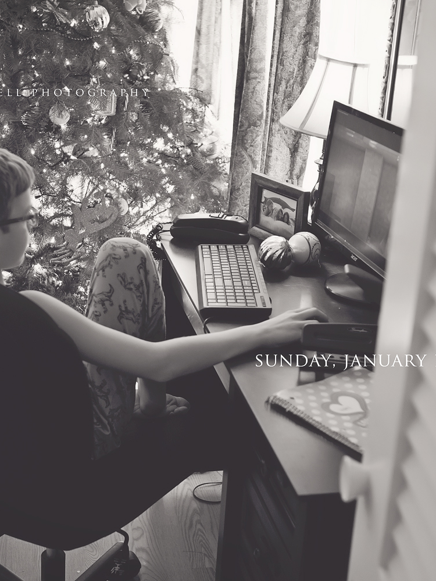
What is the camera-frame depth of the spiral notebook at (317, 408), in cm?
109.5
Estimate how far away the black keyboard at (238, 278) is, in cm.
154.9
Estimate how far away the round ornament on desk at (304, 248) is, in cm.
175.8
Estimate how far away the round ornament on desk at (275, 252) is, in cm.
170.6
